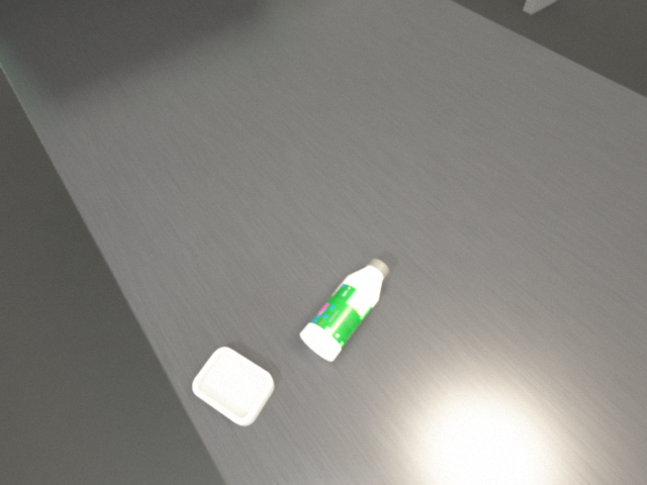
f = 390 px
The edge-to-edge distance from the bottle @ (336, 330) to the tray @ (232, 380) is 58 millimetres.
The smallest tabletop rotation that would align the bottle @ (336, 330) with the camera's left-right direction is 52°.
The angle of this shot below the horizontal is 57°.
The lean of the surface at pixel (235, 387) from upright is 90°.
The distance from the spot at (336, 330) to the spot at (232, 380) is 141 millimetres.
